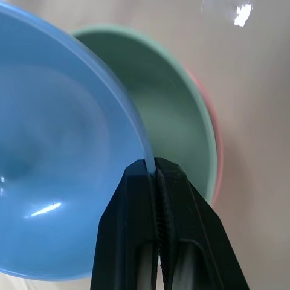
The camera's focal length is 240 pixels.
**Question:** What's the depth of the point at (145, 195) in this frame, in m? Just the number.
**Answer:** 0.070

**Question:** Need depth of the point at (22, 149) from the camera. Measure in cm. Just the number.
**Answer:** 13.4

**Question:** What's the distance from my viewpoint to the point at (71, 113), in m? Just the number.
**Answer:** 0.122

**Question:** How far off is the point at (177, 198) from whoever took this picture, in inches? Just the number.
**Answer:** 2.7

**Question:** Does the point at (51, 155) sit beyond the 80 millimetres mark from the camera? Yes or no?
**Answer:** Yes.

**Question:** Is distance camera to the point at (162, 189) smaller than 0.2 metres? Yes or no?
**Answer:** Yes.

